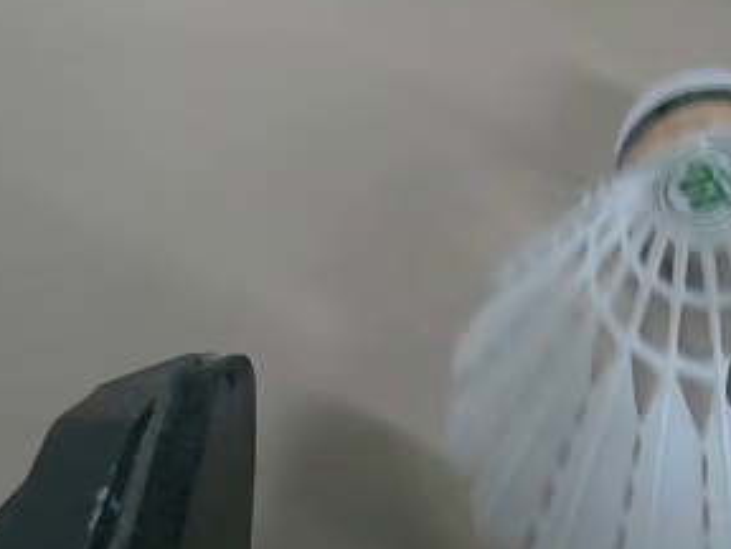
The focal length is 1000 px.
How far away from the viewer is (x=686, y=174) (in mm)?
150

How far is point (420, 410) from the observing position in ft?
0.389

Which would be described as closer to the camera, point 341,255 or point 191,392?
point 191,392

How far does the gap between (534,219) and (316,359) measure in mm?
44

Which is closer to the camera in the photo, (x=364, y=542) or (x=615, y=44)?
(x=364, y=542)

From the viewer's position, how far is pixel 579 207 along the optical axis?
147 millimetres

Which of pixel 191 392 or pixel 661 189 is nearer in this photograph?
pixel 191 392

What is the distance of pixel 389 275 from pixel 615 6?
0.282 feet

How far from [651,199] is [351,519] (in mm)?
71

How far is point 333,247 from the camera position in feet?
0.430

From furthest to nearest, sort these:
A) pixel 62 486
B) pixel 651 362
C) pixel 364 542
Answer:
pixel 651 362, pixel 364 542, pixel 62 486

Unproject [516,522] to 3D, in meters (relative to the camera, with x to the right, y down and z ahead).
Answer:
(0.017, 0.028, 0.111)

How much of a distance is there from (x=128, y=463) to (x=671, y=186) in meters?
0.103

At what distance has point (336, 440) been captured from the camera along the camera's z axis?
11.3 cm

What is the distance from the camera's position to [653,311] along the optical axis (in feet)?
0.473

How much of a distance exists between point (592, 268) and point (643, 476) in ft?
0.111

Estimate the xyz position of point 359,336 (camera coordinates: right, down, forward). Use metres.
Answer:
(-0.001, 0.008, 0.122)

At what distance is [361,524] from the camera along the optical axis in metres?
0.106

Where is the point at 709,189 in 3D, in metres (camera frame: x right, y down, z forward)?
(0.052, -0.013, 0.149)

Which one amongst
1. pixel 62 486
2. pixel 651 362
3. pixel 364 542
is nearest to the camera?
pixel 62 486

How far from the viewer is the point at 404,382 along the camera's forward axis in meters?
0.121

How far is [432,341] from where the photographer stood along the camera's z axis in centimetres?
12.5

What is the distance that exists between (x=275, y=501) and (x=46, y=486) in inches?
1.55
